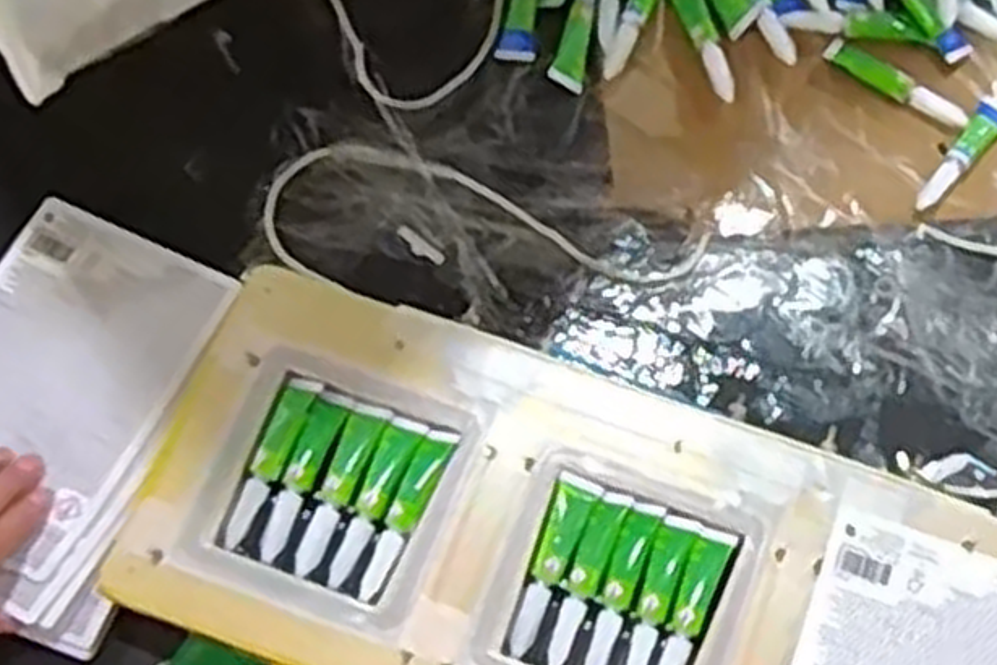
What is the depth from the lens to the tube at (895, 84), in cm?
63.1
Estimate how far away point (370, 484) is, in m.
0.530
